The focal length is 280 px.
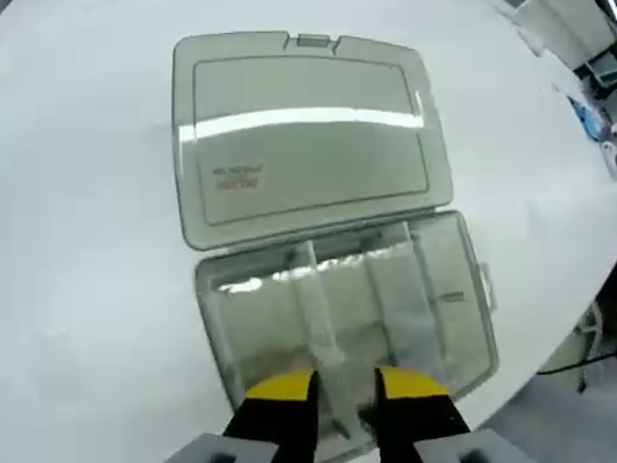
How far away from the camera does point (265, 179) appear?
144mm

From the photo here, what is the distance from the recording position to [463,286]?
164 mm

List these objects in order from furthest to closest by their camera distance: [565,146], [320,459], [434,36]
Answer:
[565,146] > [434,36] > [320,459]

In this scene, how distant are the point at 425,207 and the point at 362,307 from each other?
7.7 cm

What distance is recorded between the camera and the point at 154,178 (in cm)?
16.8

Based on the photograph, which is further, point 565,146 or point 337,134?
point 565,146

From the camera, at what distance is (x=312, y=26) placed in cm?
24.6

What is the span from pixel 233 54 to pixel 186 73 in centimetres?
2.9

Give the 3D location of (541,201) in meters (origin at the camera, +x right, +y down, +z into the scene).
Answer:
(0.309, -0.047, 0.278)

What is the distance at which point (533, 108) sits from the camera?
358 millimetres

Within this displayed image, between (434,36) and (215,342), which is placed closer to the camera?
(215,342)

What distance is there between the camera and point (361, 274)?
0.607 ft

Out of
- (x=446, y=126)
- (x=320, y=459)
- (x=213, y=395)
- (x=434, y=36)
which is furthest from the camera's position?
(x=434, y=36)

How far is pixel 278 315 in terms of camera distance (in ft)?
0.541

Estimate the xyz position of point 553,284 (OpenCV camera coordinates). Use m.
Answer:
(0.306, 0.062, 0.247)

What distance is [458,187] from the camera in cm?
23.4

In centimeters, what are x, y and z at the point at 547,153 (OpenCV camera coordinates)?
(39.3, -14.3, 32.7)

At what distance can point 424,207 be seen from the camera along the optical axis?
0.164 m

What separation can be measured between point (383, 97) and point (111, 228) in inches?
7.78

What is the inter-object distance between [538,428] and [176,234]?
0.368 meters

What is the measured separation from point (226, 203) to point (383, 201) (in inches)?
3.51

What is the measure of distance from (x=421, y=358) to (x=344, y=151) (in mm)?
128

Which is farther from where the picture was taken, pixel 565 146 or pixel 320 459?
pixel 565 146
